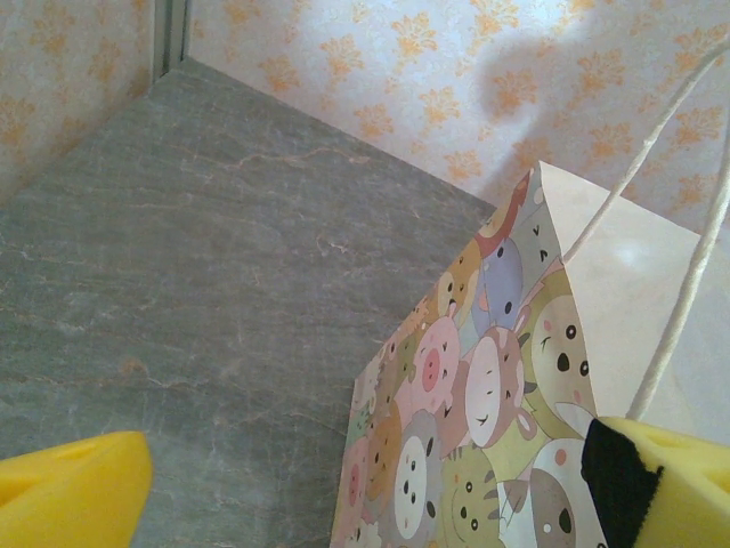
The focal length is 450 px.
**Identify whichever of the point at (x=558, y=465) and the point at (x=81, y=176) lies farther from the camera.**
The point at (x=81, y=176).

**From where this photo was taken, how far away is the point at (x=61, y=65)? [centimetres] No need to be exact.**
44 cm.

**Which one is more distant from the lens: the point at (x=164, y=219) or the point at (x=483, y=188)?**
The point at (x=483, y=188).

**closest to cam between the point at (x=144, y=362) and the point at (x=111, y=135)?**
The point at (x=144, y=362).

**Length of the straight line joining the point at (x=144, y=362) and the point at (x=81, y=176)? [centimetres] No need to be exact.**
21 cm.

